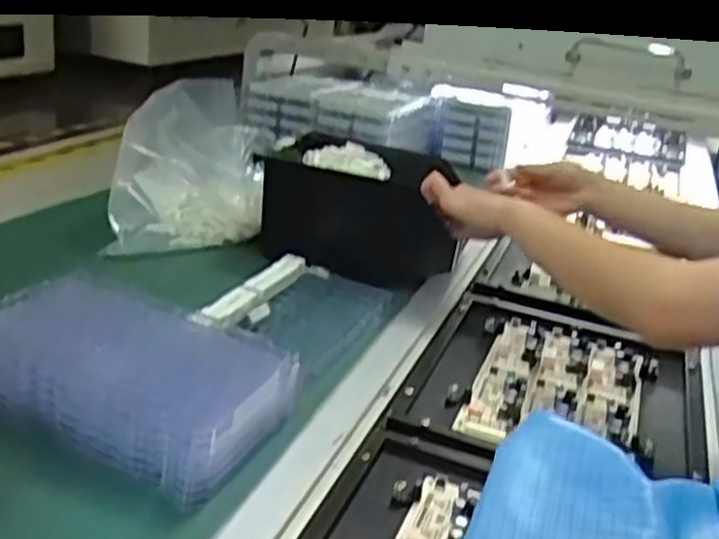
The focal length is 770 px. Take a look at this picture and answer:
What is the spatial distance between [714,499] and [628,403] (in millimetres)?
365

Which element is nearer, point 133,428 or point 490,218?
point 133,428

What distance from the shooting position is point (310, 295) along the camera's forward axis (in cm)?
74.7

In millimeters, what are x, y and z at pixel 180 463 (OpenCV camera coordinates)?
(-111, 121, 474)

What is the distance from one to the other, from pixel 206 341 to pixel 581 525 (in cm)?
34.1

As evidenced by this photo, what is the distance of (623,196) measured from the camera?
0.781 metres

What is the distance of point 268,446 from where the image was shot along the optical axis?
0.561 m

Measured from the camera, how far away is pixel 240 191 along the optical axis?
34.38 inches

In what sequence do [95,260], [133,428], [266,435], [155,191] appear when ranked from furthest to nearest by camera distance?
[155,191]
[95,260]
[266,435]
[133,428]

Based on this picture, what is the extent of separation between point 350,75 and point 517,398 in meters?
0.815

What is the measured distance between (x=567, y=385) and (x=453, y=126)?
78.3 centimetres

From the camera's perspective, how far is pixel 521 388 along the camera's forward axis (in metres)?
0.653

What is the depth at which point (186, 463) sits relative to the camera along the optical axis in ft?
1.554

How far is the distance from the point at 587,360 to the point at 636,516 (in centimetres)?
44.0

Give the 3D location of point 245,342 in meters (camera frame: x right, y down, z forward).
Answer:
(-0.085, 0.055, 0.570)

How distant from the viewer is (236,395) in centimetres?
51.5

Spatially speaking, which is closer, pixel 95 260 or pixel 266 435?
pixel 266 435

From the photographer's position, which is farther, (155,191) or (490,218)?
(155,191)

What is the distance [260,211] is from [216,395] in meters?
0.365

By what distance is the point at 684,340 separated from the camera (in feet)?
1.935

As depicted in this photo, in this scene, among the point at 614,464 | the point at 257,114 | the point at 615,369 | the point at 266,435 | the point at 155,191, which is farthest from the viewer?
the point at 257,114

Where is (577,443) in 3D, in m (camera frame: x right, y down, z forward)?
(0.095, 0.075, 0.332)

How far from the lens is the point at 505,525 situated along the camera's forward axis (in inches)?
11.66
